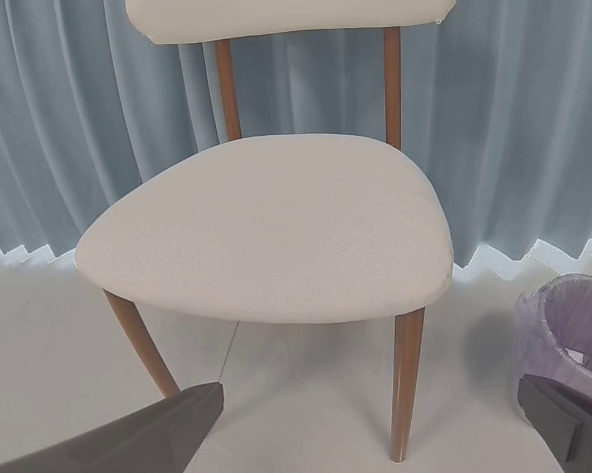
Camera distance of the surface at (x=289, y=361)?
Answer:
683 mm
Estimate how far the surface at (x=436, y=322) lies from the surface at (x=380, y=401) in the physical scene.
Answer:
237 mm
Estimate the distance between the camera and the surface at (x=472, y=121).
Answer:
567 mm
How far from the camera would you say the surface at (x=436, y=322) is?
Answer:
686 mm
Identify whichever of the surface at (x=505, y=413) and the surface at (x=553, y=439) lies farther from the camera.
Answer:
The surface at (x=505, y=413)
